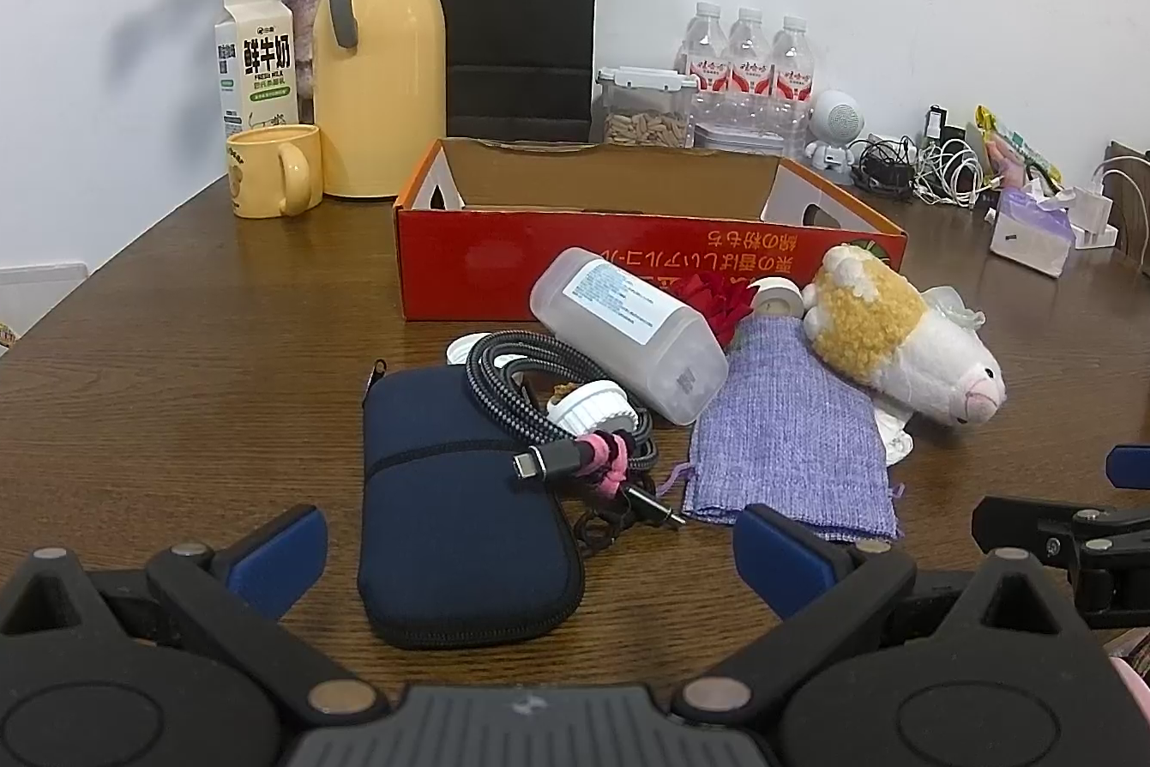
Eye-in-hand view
Loading items starting from the right side of the image, is the yellow mug loaded after or before the navy pouch?
1. after 2. before
=> 1
If the gripper were directly over the white lid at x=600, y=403 but should be over the yellow mug, which way should it shift to correct the error, left or right?
1. right 2. left
=> 2
If the yellow mug and the plush sheep swapped places, would the yellow mug look smaller to the camera afterward?
1. no 2. yes
=> 1
Suppose someone exchanges the positions of the navy pouch and the plush sheep; where would the navy pouch sit relative to the plush sheep in the photo, right or left?
1. left 2. right
=> 2
Raising the minimum range of a depth filter until one of the navy pouch or the yellow mug is dropped, which goes first?
1. the yellow mug 2. the navy pouch
=> 2
Pulling the plush sheep to centre it in the picture: is the trailing edge its left or right side?
1. left 2. right
=> 2
